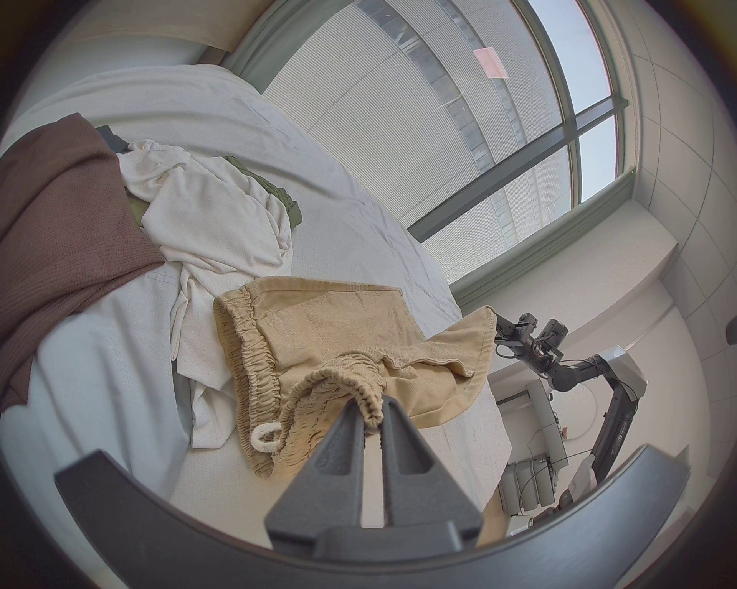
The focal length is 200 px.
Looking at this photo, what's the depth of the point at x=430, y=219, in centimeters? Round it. 143
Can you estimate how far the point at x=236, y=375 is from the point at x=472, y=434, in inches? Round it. 24
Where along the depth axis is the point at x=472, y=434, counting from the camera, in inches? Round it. 18
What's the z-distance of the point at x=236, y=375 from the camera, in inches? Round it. 5
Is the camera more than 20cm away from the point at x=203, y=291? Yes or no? No
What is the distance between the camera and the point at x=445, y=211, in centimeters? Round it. 136
